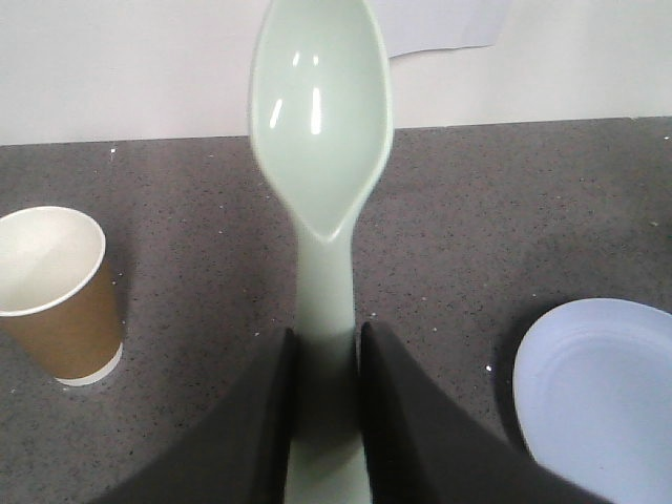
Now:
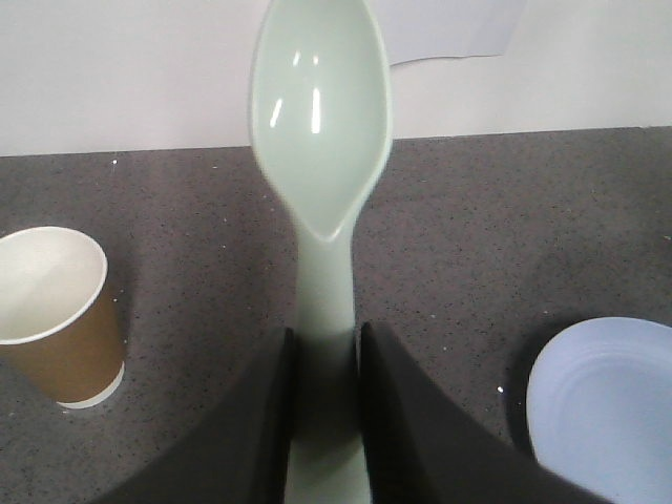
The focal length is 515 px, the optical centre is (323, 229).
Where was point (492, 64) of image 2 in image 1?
[484, 55]
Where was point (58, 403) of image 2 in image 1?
[58, 380]
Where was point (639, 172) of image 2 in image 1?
[628, 161]
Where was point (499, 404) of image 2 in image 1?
[487, 382]
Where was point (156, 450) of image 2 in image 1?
[154, 425]
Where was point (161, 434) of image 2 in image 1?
[158, 409]
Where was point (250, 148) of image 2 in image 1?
[247, 139]
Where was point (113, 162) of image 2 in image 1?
[112, 151]
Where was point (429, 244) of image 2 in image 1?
[421, 230]
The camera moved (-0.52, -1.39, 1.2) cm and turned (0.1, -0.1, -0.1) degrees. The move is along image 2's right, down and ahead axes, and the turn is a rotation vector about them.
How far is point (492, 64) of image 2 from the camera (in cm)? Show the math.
Same point in image 1: (484, 55)
Lens distortion: small
Without the rotation = (484, 55) rotated by (-0.1, 0.1, 0.1) degrees = (485, 56)
Parallax in y = 56 − 64 = -8 px, too small to triangulate
Estimated depth ≈ 61.1 cm
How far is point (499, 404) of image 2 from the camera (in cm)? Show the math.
Same point in image 1: (487, 382)
Lens distortion: small
Without the rotation = (487, 382) rotated by (-0.1, 0.1, 0.1) degrees = (488, 383)
Parallax in y = 383 − 404 = -21 px
Pixels from centre = 383 − 229 = 154 px
Depth = (focal length × move down − pixels from centre × move ahead) / parallax = (515 × (-1.39) − 154 × 1.2) / (-21) = (-715.85 − 184.8) / (-21) = -900.65 / (-21) = 42.9 cm
